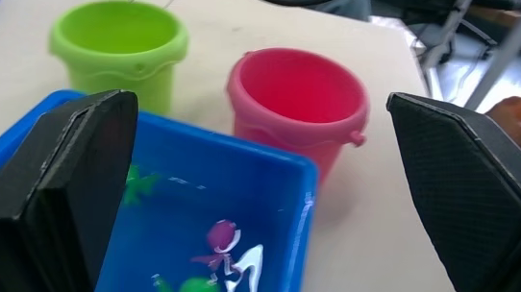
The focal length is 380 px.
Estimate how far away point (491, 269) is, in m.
0.063
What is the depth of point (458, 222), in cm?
7.1
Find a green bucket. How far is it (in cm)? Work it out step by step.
Pixel: (143, 54)
Edge pixels: (52, 29), (173, 65)
Apparent size = √((173 - 52)² + (65 - 29)²) = 126 px
True size ≈ 10.4 cm
Distance from the camera = focal length × true size / apparent size = 380 × 10.4 / 126 = 31.4 cm
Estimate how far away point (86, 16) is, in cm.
34.8
